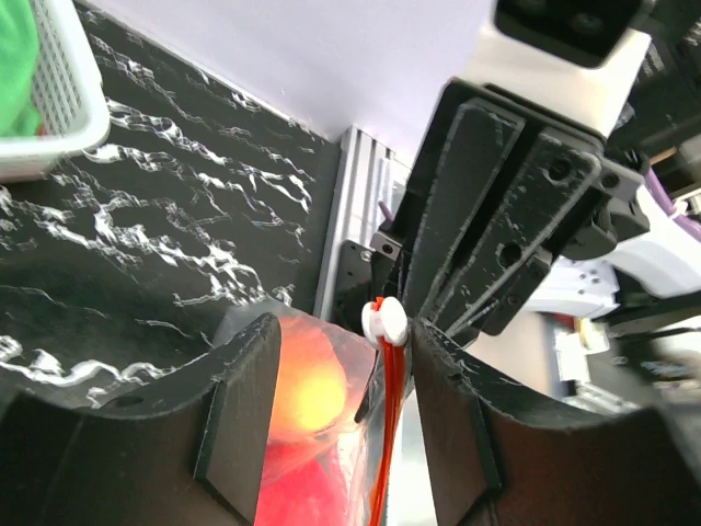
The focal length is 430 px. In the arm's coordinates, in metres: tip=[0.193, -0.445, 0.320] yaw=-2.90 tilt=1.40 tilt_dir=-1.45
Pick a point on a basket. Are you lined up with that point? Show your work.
Basket: at (67, 92)
Spot straight below the gripper: (149, 423)
Gap right in the image ≈ -0.137 m
Gap up in the image ≈ 0.239 m
Image right, in the arm's axes = (cos(yaw), sin(yaw)) = (cos(-2.90), sin(-2.90)) = (-0.971, -0.239)
Image up, in the arm's axes = (-sin(yaw), cos(yaw)) = (0.239, -0.971)
Move = gap right × image right + gap up × image up = -0.137 × (-0.971, -0.239) + 0.239 × (0.239, -0.971) = (0.190, -0.199) m
New position = tip + move = (0.193, -0.445) + (0.190, -0.199) = (0.383, -0.644) m
Distance to move = √(0.190² + (-0.199)²) = 0.275 m
Lined up (within 0.02 m)? 0.275 ≥ 0.02, so no
